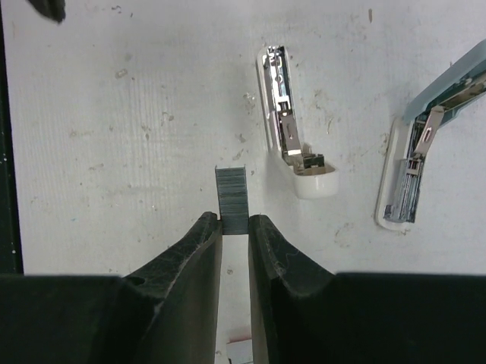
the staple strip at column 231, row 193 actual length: 3.0 cm.
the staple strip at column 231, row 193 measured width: 1.2 cm.
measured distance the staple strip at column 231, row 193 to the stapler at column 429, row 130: 20.6 cm.
